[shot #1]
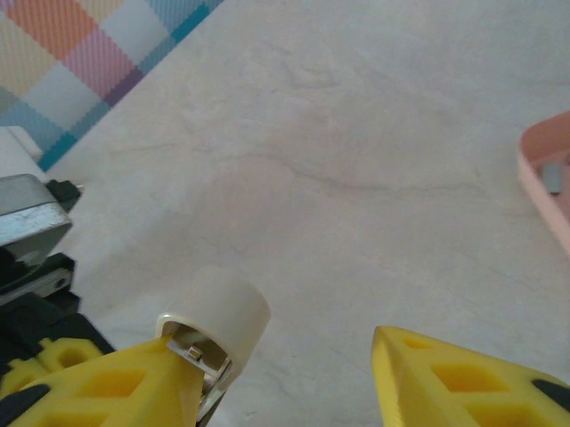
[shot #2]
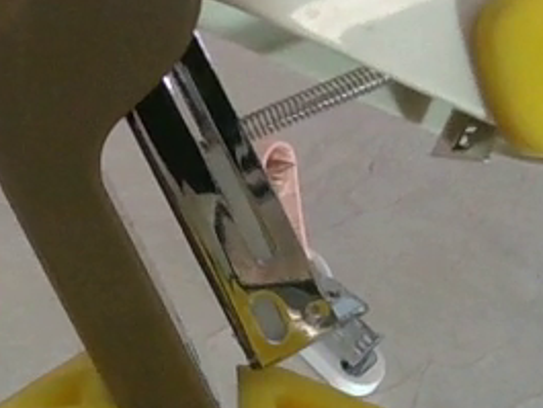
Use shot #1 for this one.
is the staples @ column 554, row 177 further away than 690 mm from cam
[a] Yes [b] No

[b] No

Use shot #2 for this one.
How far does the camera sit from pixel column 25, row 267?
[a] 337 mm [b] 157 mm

[a] 337 mm

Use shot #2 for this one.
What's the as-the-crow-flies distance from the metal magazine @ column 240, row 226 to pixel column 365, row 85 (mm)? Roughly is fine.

19 mm

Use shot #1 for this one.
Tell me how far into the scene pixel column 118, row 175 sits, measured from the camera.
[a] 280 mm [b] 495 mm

[b] 495 mm

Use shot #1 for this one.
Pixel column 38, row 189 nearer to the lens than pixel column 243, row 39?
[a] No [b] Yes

[b] Yes

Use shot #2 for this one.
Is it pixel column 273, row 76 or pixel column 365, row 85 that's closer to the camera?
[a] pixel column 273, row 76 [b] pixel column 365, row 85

[b] pixel column 365, row 85

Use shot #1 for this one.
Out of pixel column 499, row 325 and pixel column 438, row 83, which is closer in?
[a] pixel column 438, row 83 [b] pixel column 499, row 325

[b] pixel column 499, row 325

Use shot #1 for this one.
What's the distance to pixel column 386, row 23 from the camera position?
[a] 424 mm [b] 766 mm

[a] 424 mm

